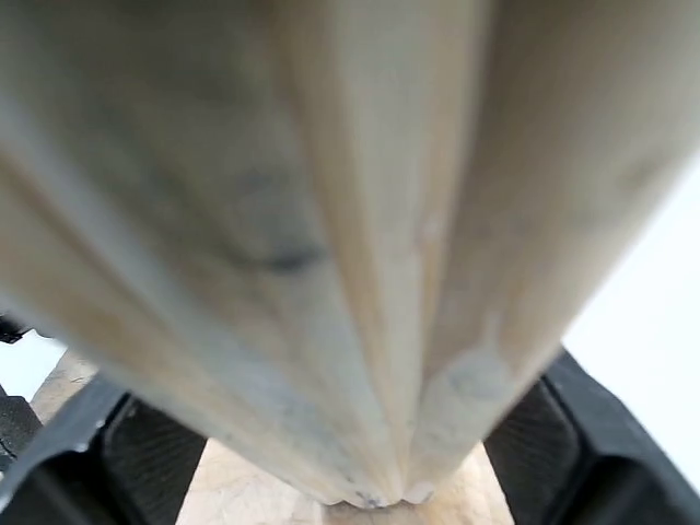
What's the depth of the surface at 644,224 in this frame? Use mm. About 61 mm from the camera.
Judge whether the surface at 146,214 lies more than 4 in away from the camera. No.
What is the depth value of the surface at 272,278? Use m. 0.05 m.
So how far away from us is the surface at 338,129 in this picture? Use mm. Looks like 43 mm.
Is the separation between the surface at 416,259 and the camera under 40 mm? No.
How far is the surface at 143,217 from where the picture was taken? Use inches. 2 in or so.
